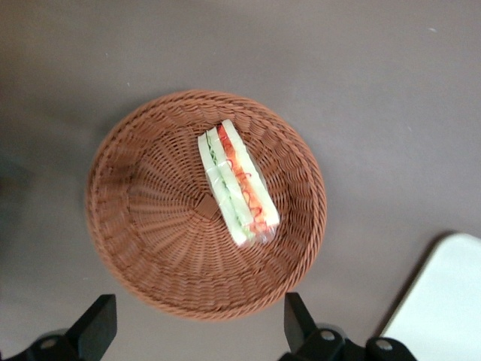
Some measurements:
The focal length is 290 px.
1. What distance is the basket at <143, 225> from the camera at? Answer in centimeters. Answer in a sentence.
Looking through the camera, the basket at <143, 225> is about 39.5 cm away.
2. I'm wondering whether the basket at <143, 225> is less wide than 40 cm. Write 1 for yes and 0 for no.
1
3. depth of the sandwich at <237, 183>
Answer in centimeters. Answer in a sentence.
Relative to the camera, the sandwich at <237, 183> sits at a depth of 30.9 cm.
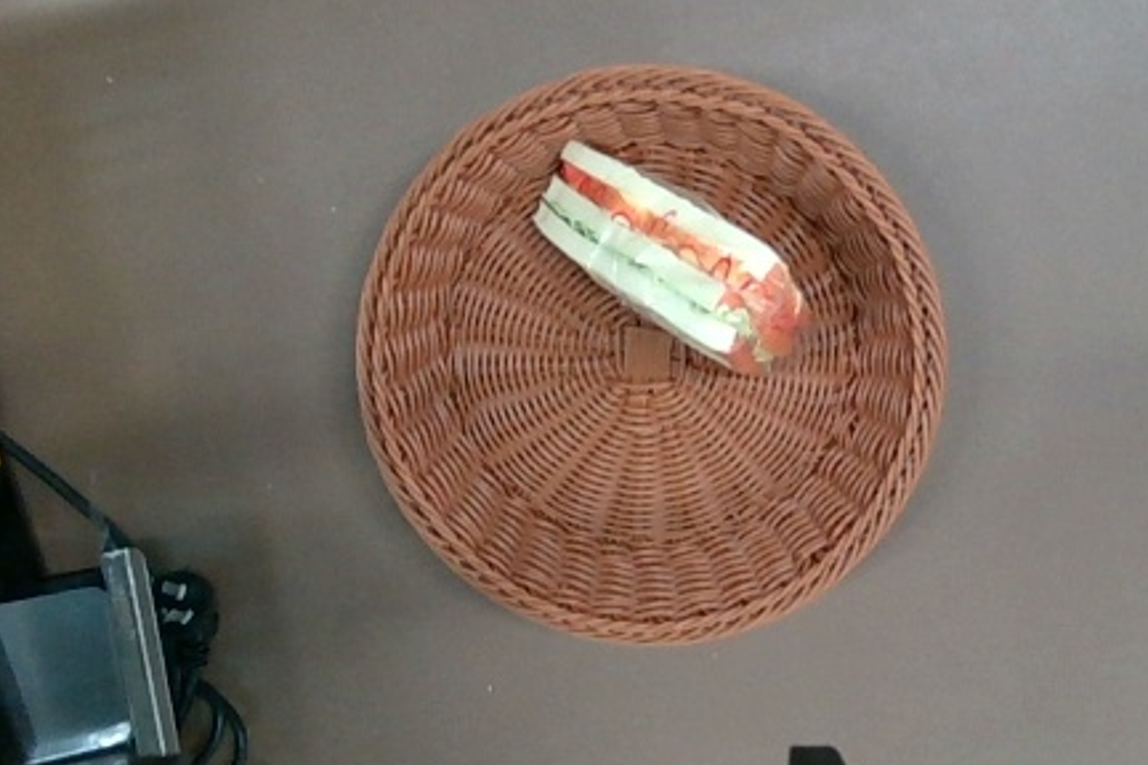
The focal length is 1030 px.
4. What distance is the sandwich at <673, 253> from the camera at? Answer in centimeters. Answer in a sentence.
Looking through the camera, the sandwich at <673, 253> is about 45.6 cm away.
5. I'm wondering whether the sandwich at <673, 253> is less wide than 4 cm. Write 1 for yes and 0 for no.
0
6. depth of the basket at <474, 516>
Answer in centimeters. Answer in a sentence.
Relative to the camera, the basket at <474, 516> sits at a depth of 55.1 cm.
